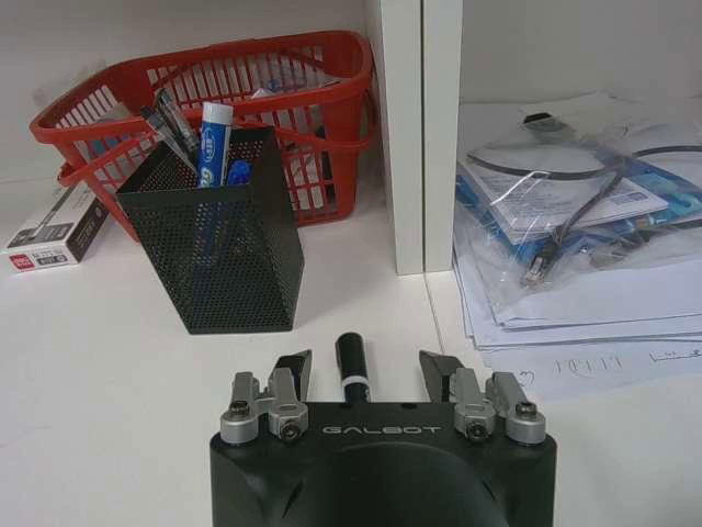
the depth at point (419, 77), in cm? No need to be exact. 22
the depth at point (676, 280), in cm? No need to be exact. 26
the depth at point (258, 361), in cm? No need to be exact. 26
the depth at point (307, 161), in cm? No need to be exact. 31
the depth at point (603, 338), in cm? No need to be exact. 24
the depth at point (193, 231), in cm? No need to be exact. 23
